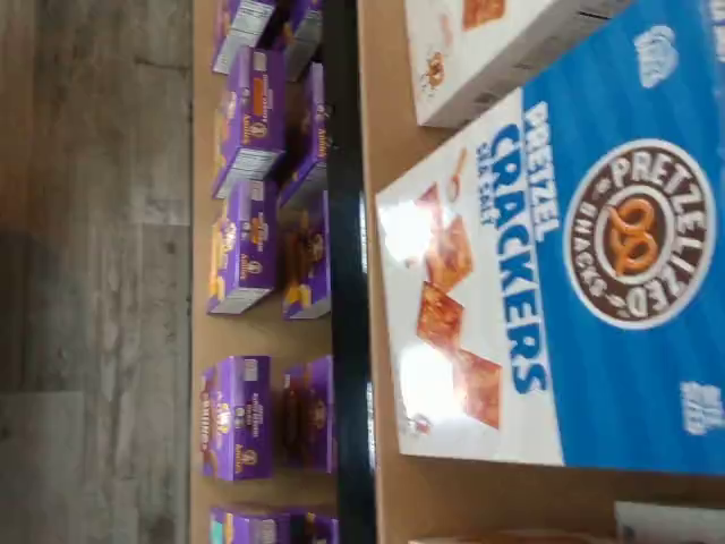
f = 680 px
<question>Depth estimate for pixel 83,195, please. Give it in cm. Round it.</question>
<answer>about 103cm</answer>
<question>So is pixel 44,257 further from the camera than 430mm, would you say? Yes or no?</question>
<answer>yes</answer>
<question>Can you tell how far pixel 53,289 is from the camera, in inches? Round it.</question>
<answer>about 39in</answer>
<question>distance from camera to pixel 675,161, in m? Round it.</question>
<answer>about 0.20m</answer>
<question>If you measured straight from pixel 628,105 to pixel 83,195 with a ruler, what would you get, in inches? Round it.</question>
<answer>about 38in</answer>
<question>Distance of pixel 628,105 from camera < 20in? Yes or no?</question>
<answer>yes</answer>
